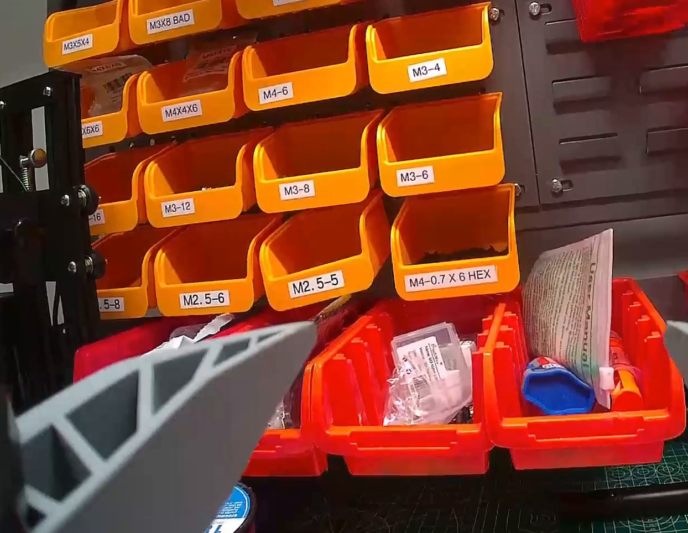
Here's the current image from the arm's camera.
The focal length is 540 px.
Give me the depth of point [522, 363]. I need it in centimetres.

About 33.2 centimetres.

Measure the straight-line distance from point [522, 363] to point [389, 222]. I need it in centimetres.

About 16.7 centimetres.

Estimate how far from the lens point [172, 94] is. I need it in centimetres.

About 48.2 centimetres.

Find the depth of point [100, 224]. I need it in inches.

About 19.3 inches.

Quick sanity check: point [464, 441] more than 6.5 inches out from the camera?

Yes.

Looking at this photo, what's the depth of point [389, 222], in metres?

About 0.445 metres.

